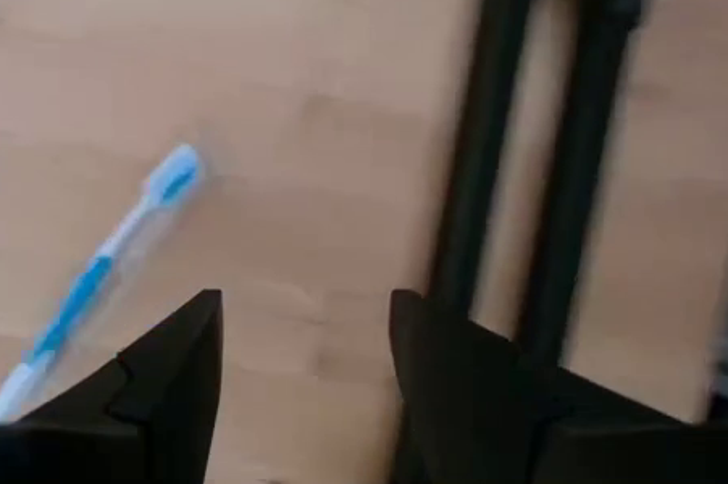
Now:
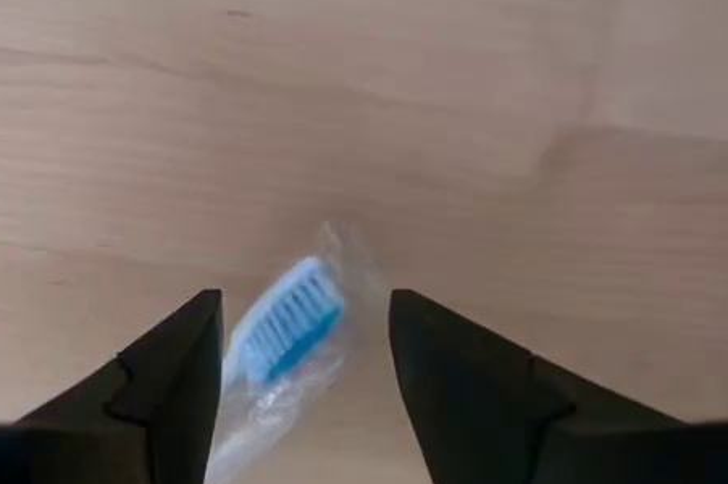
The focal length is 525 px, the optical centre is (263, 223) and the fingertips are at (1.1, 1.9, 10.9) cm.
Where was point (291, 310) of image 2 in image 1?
[174, 169]
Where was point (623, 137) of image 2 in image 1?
[340, 101]
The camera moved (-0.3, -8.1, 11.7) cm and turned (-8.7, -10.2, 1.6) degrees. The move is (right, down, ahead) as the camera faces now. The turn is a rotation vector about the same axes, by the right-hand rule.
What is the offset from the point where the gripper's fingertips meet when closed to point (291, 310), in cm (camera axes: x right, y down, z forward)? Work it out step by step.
Match in image 1: (174, 169)
Lens distortion: small
With the camera's turn undone = (174, 169) rotated by (8.7, 10.2, -1.6) degrees = (265, 89)
Disparity in y = 89 - 310 = -221 px
Pixels from centre = 89 - 223 = -134 px
Depth = (focal length × move down - pixels from centre × move ahead) / disparity = (525 × (-8.1) - (-134) × 11.7) / (-221) = (-4252.5 - (-1567.8)) / (-221) = -2684.7 / (-221) = 12.1 cm
Right of the camera = (x - centre x) × depth / focal length = (291 - 263) × 12.1 / 525 = 0.6 cm
Down from the camera = (y - centre y) × depth / focal length = (310 - 223) × 12.1 / 525 = 2.0 cm
Offset = (right, down, depth) - fingertips = (0.6, 2.0, 12.1) - (1.1, 1.9, 10.9) = (-0.5, 0.1, 1.2) cm
Between the fingers? maybe
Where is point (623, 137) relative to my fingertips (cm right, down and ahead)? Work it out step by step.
Match in image 1: (340, 101)
Lens distortion: small
With the camera's turn undone = (340, 101) rotated by (8.7, 10.2, -1.6) degrees = (441, 2)
Disparity in x = 441 - 623 = -182 px
Pixels from centre = 441 - 263 = 178 px
Depth = (focal length × move right - pixels from centre × move ahead) / disparity = (525 × (-0.3) - 178 × 11.7) / (-182) = (-157.5 - 2082.6) / (-182) = -2240.1 / (-182) = 12.3 cm
Right of the camera = (x - centre x) × depth / focal length = (623 - 263) × 12.3 / 525 = 8.4 cm
Down from the camera = (y - centre y) × depth / focal length = (137 - 223) × 12.3 / 525 = -2.0 cm
Offset = (right, down, depth) - fingertips = (8.4, -2.0, 12.3) - (1.1, 1.9, 10.9) = (7.3, -3.9, 1.4) cm
Between the fingers? no
